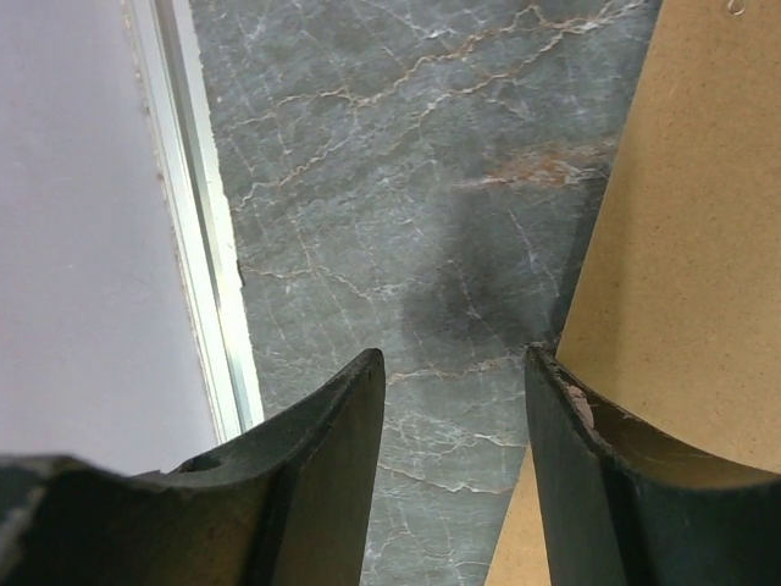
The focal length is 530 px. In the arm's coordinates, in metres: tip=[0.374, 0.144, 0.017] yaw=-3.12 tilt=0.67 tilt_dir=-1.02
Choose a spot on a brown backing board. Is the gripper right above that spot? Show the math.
Brown backing board: pixel (766, 329)
Where the gripper would land: (467, 347)
Error right in the image ≈ 0.076 m
Error up in the image ≈ 0.018 m
Image right, in the arm's axes = (cos(yaw), sin(yaw)) = (cos(-3.12), sin(-3.12)) = (-1.000, -0.022)
Image up, in the arm's axes = (-sin(yaw), cos(yaw)) = (0.022, -1.000)
Move = error right × image right + error up × image up = 0.076 × (-1.000, -0.022) + 0.018 × (0.022, -1.000) = (-0.076, -0.020) m
Goal = tip + move = (0.374, 0.144) + (-0.076, -0.020) = (0.298, 0.124) m
Length of the move = √((-0.076)² + (-0.020)²) = 0.079 m
Lined up (within 0.02 m)? 0.079 ≥ 0.02, so no
